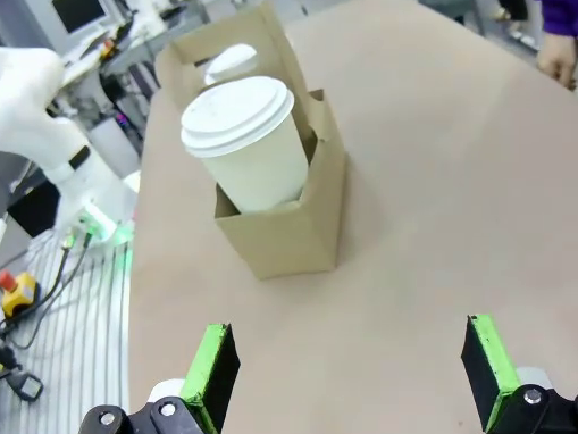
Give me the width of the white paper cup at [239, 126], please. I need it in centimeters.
In reality, the white paper cup at [239, 126] is 8.2 cm wide.

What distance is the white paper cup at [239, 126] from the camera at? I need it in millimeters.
Measured from the camera, the white paper cup at [239, 126] is 283 mm away.

